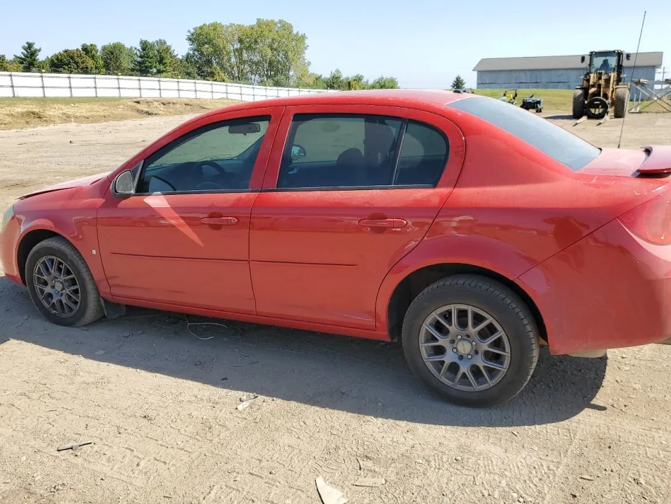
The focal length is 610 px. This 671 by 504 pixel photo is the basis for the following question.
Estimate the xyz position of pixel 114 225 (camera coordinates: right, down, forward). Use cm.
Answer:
(-162, -20, 447)

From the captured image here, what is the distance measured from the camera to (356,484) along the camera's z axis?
2864 mm

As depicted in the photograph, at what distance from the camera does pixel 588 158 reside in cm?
360

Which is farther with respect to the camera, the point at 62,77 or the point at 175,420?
the point at 62,77

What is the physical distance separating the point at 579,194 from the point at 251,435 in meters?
2.15

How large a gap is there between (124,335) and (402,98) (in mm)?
2814

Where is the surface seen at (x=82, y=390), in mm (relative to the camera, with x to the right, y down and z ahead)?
(-1619, 885, 3906)

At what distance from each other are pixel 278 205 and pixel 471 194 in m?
1.22

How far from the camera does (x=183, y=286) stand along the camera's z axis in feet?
14.1

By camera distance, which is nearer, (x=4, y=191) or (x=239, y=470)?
(x=239, y=470)

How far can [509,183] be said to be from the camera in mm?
3196

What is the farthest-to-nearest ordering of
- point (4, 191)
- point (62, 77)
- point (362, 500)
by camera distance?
point (62, 77) → point (4, 191) → point (362, 500)

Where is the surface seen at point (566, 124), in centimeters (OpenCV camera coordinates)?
(1060, -584, 2756)

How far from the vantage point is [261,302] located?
4.00 m

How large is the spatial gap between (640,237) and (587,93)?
30.0 m

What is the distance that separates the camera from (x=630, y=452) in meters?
2.97

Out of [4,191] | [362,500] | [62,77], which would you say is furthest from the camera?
[62,77]

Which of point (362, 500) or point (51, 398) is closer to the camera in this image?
point (362, 500)

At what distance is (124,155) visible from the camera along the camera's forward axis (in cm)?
1676

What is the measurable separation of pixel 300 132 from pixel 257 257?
33.1 inches

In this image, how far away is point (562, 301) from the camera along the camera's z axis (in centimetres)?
309

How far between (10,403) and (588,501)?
10.9 ft

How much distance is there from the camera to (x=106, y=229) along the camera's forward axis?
14.8 ft
